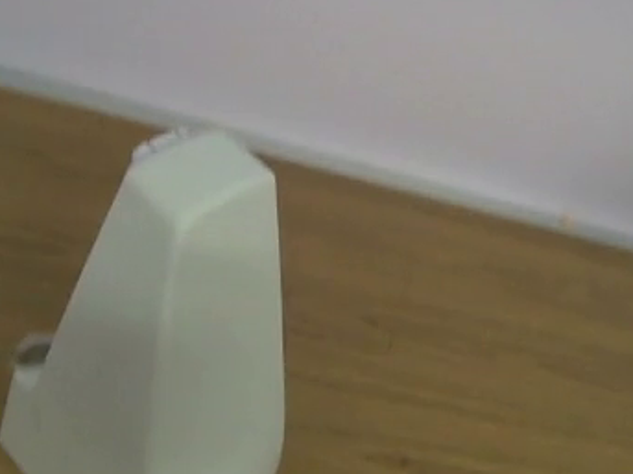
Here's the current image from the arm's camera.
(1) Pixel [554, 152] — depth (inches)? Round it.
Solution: roughly 21 in
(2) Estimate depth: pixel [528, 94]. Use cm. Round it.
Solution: roughly 50 cm
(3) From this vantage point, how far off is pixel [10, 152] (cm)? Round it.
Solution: roughly 46 cm
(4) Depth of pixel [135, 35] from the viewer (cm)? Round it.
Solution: roughly 49 cm
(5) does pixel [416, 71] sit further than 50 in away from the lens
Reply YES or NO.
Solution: NO
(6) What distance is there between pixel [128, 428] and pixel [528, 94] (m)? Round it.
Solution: roughly 0.37 m
